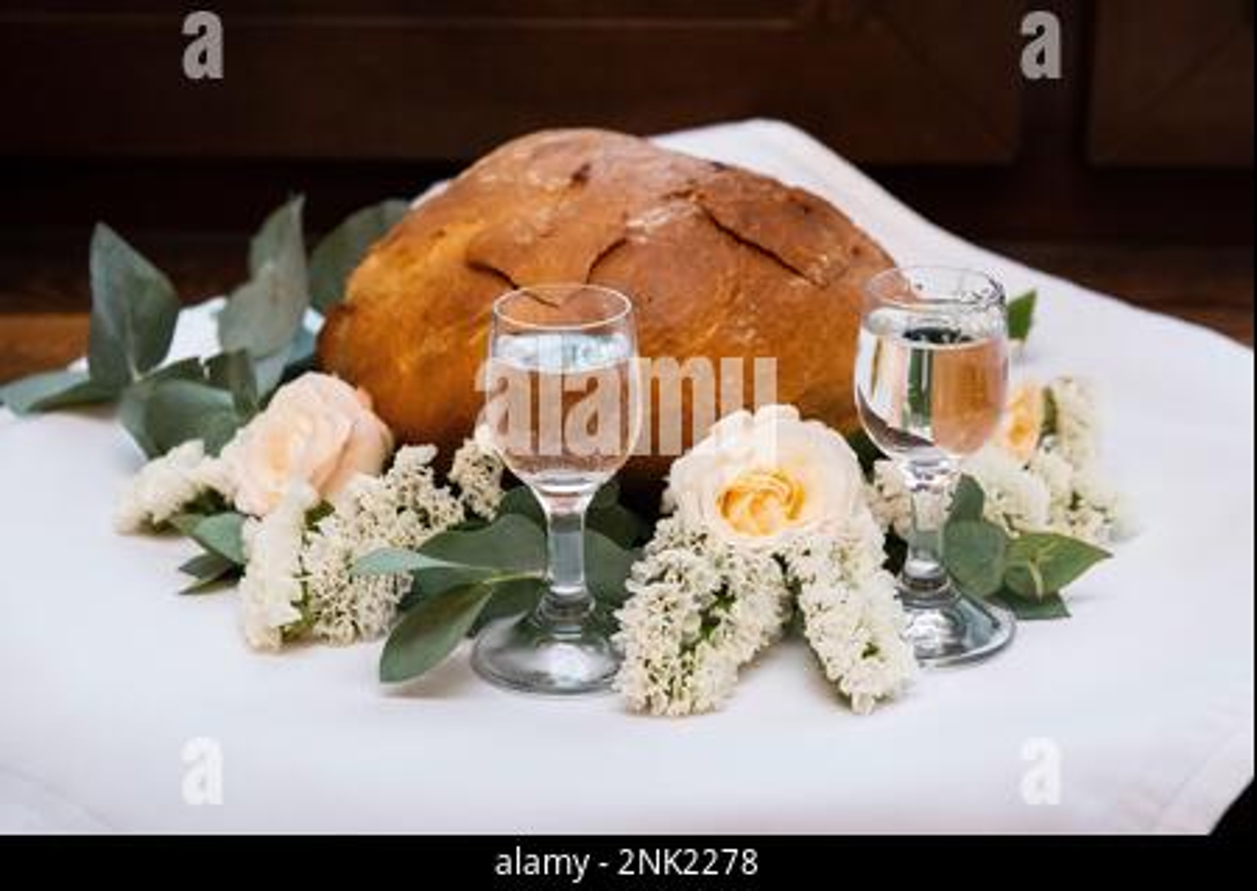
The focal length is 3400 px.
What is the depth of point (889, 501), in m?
1.700
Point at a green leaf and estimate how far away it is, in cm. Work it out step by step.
Pixel: (269, 291)
Opposite edges: (261, 389), (294, 199)
Size in pixels = sqrt((294 - 261)^2 + (389 - 199)^2) = 193 px
Actual size ≈ 11.3 cm
Distance = focal length * actual size / size in pixels = 3400 * 11.3 / 193 = 199.1 cm
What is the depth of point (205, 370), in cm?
191.4
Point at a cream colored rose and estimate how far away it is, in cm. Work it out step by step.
Pixel: (766, 479)
Opposite edges: (669, 487), (858, 473)
Size in pixels = sqrt((858 - 669)^2 + (487 - 473)^2) = 190 px
Actual size ≈ 9.1 cm
Distance = focal length * actual size / size in pixels = 3400 * 9.1 / 190 = 162.8 cm
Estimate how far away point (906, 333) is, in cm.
157.7
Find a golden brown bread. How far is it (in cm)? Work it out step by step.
Pixel: (615, 238)
Opposite edges: (347, 294), (889, 261)
Size in pixels = sqrt((889 - 347)^2 + (294 - 261)^2) = 543 px
Actual size ≈ 28.4 cm
Distance = focal length * actual size / size in pixels = 3400 * 28.4 / 543 = 177.8 cm
